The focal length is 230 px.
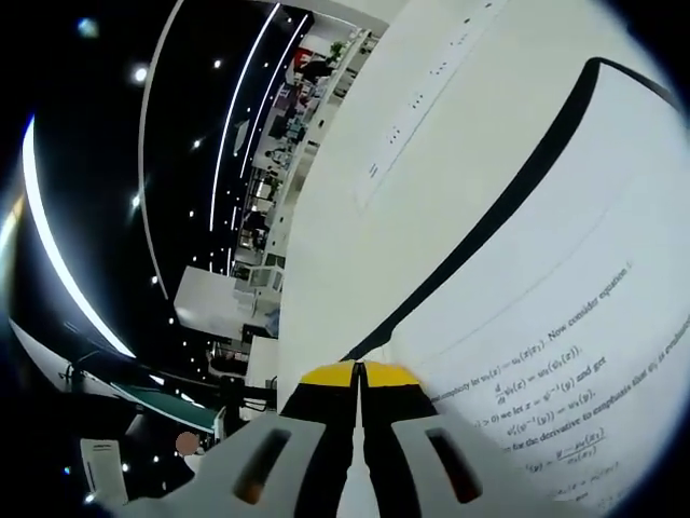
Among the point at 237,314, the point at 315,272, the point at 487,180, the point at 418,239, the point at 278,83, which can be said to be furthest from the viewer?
the point at 278,83

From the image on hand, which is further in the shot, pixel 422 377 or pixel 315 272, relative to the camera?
pixel 315 272

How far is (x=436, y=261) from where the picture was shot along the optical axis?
114mm

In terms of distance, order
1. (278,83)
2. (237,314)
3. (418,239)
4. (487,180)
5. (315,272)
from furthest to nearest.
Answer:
(278,83) → (237,314) → (315,272) → (418,239) → (487,180)

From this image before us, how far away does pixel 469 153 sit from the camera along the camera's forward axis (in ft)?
0.341

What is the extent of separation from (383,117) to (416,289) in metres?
0.227

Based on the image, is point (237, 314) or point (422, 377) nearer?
point (422, 377)

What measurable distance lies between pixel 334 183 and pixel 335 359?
279mm

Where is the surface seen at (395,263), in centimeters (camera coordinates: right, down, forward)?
(2.8, 0.0, 15.0)

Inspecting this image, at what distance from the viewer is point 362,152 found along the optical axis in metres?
0.270

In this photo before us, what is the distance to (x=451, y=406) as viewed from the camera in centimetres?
7.1

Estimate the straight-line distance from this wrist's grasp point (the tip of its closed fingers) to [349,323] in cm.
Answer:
6.8

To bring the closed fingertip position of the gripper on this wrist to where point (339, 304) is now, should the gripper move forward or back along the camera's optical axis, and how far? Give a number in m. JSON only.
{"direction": "forward", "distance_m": 0.099}

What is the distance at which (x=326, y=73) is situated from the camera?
2.877m

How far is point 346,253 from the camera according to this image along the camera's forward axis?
0.782ft

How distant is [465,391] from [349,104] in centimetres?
61.2

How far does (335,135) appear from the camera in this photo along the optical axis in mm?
496

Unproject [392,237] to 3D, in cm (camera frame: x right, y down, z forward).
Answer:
(2.8, -1.9, 16.1)

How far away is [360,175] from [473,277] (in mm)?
212

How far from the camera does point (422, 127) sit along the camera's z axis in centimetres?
15.3

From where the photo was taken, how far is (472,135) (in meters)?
0.102

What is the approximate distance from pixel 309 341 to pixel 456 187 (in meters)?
0.255

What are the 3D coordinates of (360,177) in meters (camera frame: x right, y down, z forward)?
(0.008, -0.101, 0.255)

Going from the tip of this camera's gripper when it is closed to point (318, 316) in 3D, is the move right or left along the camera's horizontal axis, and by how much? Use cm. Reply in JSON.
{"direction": "left", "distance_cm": 4.8}

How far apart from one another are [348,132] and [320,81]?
2718mm

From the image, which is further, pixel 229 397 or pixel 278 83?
pixel 278 83

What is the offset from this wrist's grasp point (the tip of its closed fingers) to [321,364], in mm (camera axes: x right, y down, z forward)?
(-39, 48, 104)
